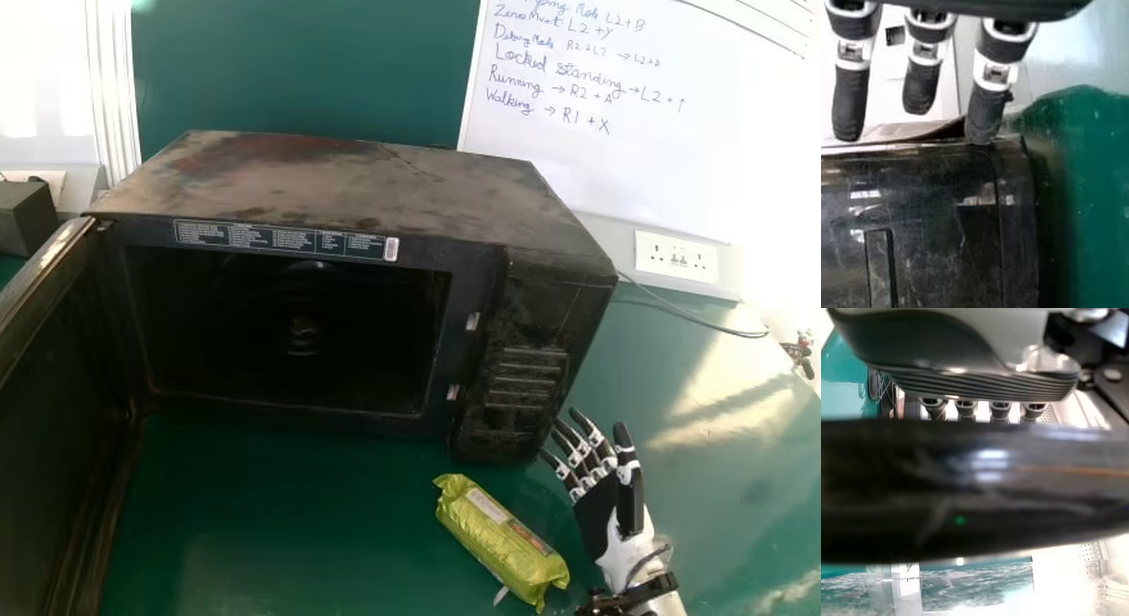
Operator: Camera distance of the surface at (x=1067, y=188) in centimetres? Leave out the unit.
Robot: 18.1
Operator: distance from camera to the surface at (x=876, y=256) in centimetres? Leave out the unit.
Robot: 17.8
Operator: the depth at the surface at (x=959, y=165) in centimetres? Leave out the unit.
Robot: 18.3
